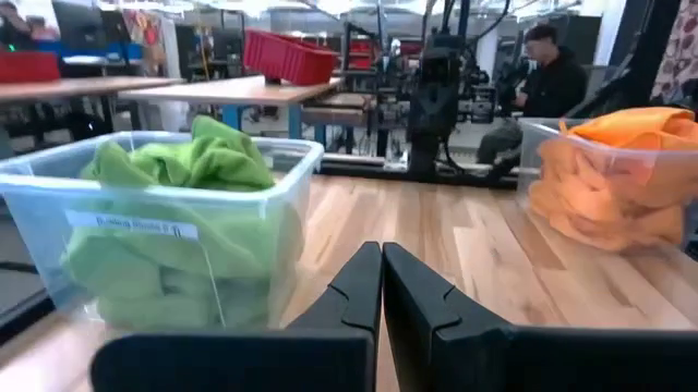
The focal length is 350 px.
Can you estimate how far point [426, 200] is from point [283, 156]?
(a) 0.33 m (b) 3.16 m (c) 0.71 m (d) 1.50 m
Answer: a
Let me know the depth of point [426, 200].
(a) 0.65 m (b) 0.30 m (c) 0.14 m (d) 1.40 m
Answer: a
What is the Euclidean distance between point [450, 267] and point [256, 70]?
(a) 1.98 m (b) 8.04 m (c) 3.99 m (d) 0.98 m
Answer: a
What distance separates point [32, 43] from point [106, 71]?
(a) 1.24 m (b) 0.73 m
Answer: b
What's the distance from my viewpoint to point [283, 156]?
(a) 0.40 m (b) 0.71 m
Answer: a
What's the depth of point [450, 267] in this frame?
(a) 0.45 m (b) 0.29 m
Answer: a
